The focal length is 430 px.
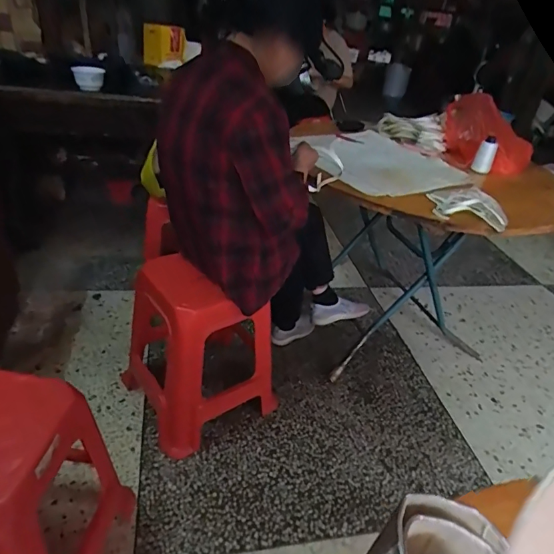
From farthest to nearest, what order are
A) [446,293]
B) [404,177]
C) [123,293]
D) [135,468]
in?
[446,293]
[123,293]
[404,177]
[135,468]

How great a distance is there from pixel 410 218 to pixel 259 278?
418 millimetres

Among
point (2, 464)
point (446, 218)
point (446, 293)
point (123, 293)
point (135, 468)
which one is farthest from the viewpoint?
point (446, 293)

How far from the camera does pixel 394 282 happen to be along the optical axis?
7.231 ft

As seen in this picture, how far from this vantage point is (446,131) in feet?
5.082

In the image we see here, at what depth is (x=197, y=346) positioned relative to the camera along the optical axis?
3.839ft

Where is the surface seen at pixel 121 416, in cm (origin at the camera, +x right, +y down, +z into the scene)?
(-48.2, 43.2, 133.9)

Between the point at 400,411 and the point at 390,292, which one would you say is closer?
the point at 400,411

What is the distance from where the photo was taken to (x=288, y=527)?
112.4cm

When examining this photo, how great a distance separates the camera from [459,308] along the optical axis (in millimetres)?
2074

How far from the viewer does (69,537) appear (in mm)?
1050

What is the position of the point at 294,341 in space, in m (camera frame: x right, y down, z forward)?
(0.069, 0.262, 1.761)

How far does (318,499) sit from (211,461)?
12.61 inches

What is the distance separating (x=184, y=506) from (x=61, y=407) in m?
0.536

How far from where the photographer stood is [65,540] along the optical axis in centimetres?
104.8

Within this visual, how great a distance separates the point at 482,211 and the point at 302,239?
0.580 metres

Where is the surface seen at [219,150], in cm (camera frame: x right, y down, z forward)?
(-12.3, -26.9, 92.1)

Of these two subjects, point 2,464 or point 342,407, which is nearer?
point 2,464

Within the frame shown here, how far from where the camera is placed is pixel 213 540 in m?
1.077

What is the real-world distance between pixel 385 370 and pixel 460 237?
56.9 centimetres

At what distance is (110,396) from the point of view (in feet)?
4.604

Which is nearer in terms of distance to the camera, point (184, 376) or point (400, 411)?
point (184, 376)

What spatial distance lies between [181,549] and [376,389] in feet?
2.728
